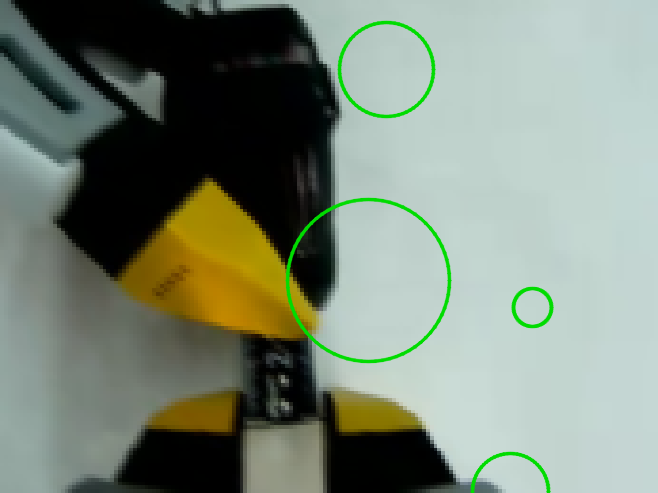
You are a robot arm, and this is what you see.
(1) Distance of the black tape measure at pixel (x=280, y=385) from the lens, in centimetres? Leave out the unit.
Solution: 12.1
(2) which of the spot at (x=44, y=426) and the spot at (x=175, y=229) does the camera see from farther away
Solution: spot at (x=44, y=426)
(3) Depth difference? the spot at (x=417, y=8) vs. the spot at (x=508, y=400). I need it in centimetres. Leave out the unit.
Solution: 9.3
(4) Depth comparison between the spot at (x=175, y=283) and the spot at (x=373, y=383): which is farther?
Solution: spot at (x=373, y=383)
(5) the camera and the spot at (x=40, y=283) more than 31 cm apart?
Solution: No.
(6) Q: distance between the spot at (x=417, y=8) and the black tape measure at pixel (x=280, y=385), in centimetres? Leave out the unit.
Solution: 24.6
